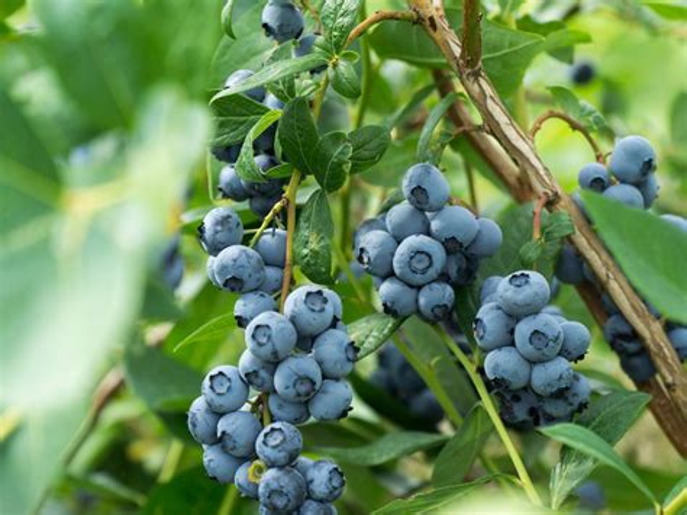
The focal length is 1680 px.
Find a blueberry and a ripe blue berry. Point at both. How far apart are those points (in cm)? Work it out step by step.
Blueberry: at (523, 293), depth ≈ 50.1 cm
Ripe blue berry: at (419, 260), depth ≈ 51.1 cm
Gap in the image plane ≈ 3.2 cm
Depth gap = 51.1 - 50.1 = 1.0 cm
Straight-line distance = √(gap in the image plane² + depth gap²) = √(3.2² + 1.0²) = 3.4 cm
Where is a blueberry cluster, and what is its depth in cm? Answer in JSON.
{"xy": [423, 247], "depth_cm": 51.0}
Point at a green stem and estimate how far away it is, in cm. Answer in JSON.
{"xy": [494, 418], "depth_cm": 52.1}
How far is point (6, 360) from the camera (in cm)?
33.8
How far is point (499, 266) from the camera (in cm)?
55.2
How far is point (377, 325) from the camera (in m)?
0.53
